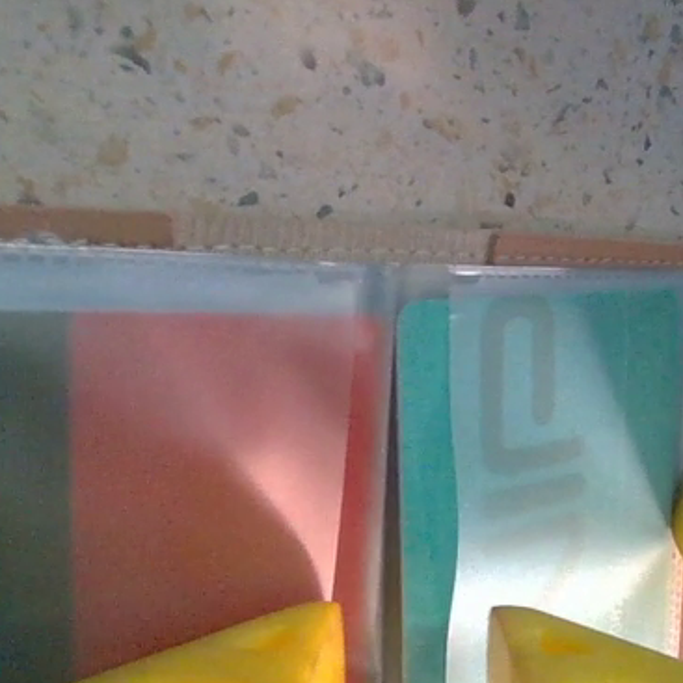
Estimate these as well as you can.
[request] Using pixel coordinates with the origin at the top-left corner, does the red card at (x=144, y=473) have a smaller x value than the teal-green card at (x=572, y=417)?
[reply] Yes.
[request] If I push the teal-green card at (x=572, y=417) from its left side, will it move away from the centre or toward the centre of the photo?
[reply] Away from the centre.
